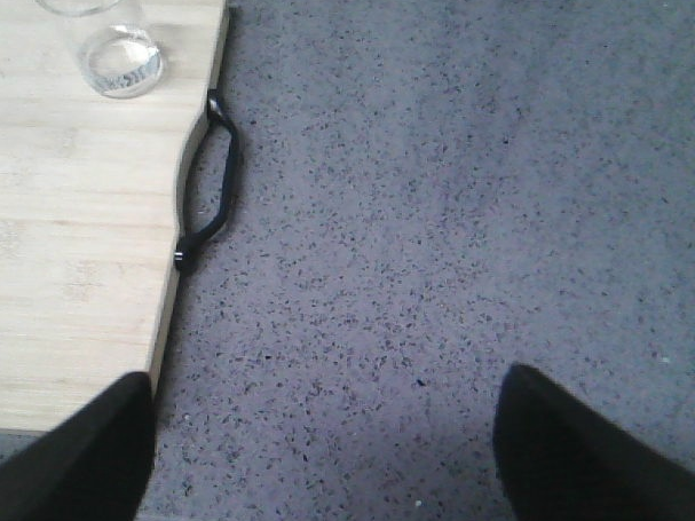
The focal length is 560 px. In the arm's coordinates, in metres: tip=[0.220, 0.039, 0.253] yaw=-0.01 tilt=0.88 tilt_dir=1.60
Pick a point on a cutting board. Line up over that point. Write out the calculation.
Cutting board: pixel (74, 171)
Where the gripper would land: (353, 494)
Offset right in the image ≈ -0.138 m
Offset up in the image ≈ 0.159 m
Image right, in the arm's axes = (cos(yaw), sin(yaw)) = (cos(-0.01), sin(-0.01)) = (1.000, -0.010)
Image up, in the arm's axes = (-sin(yaw), cos(yaw)) = (0.010, 1.000)
Move = offset right × image right + offset up × image up = -0.138 × (1.000, -0.010) + 0.159 × (0.010, 1.000) = (-0.136, 0.160) m
Goal = tip + move = (0.220, 0.039) + (-0.136, 0.160) = (0.084, 0.199) m
Length of the move = √((-0.136)² + 0.160²) = 0.210 m
Lined up to begin with (within 0.02 m)? 0.210 ≥ 0.02, so no
